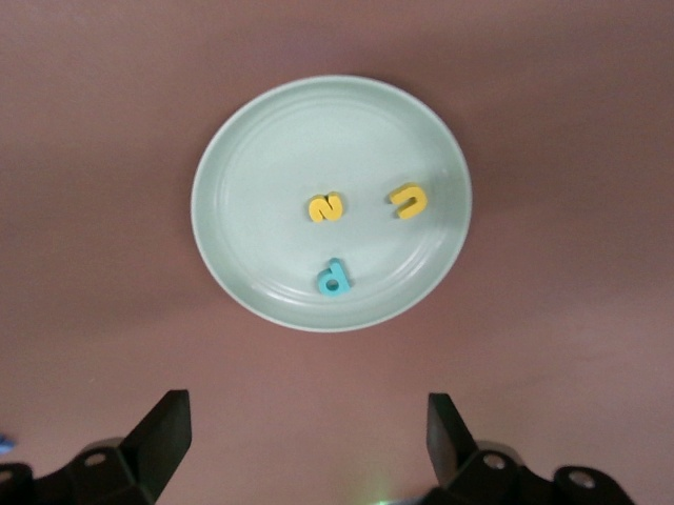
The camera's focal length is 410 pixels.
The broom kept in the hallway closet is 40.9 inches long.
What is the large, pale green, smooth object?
It is a plate.
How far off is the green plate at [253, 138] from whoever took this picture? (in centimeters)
27.6 cm
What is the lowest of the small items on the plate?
It is a blue toy letter that looks like a d.
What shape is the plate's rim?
Round
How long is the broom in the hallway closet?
40.9 inches
